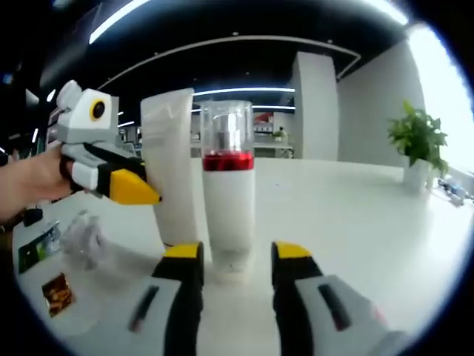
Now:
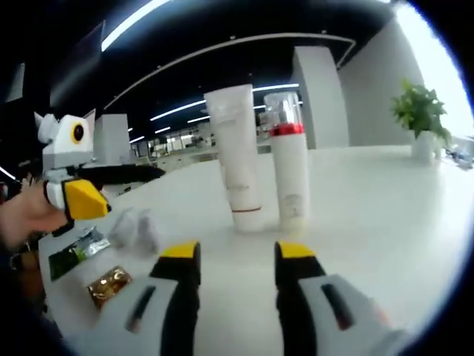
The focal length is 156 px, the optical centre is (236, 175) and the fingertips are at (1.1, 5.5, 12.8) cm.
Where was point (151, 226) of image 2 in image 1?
[92, 237]
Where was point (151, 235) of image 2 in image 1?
[90, 249]
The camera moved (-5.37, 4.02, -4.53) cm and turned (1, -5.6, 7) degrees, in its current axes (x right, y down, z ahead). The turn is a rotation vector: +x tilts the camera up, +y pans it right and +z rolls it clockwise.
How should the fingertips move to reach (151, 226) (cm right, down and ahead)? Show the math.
In image 1: (92, 237)
Lens distortion: too large to triangulate
Depth ≈ 19.1 cm
Right of the camera ≈ -12.2 cm
Down from the camera ≈ 7.3 cm
Offset = (right, down, depth) − fingertips = (-12.2, 7.3, 19.1) − (1.1, 5.5, 12.8) = (-13.3, 1.8, 6.3) cm
Between the fingers? no
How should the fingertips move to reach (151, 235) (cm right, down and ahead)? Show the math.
In image 1: (90, 249)
Lens distortion: too large to triangulate
Depth ≈ 16.3 cm
Right of the camera ≈ -10.6 cm
Down from the camera ≈ 7.5 cm
Offset = (right, down, depth) − fingertips = (-10.6, 7.5, 16.3) − (1.1, 5.5, 12.8) = (-11.7, 2.0, 3.5) cm
Between the fingers? no
